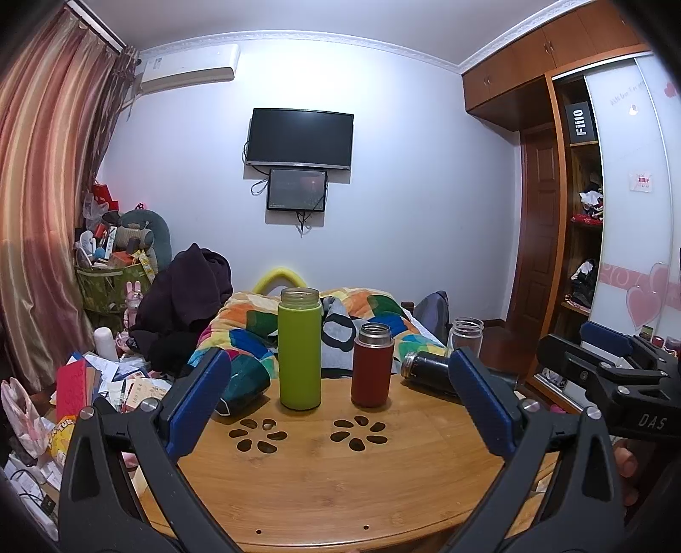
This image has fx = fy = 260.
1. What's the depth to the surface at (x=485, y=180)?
2.07 metres
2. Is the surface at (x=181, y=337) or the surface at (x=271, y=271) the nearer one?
the surface at (x=181, y=337)
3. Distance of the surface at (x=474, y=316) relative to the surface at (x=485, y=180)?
1.32 metres
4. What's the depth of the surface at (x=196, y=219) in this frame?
1.70 metres
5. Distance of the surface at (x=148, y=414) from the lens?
0.06 metres
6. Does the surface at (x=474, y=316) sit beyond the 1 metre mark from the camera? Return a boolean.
true
